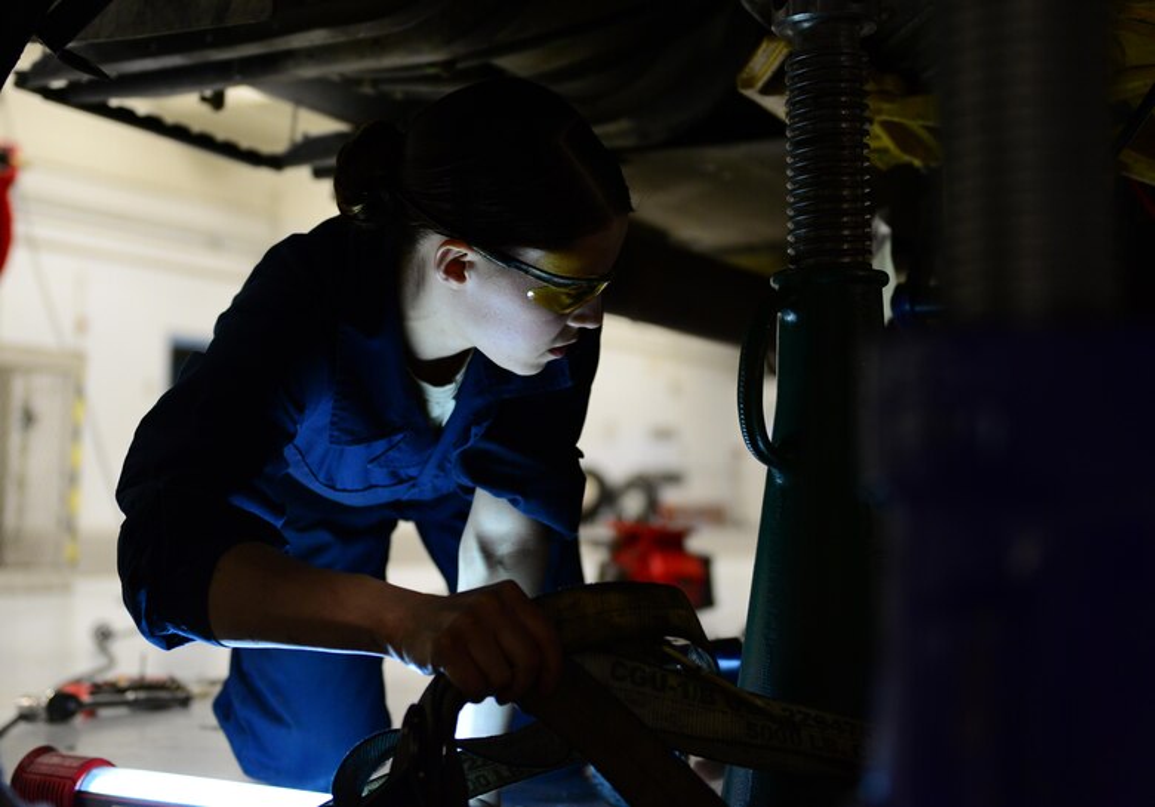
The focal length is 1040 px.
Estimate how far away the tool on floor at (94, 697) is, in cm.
201.4
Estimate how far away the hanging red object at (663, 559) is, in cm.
346.5
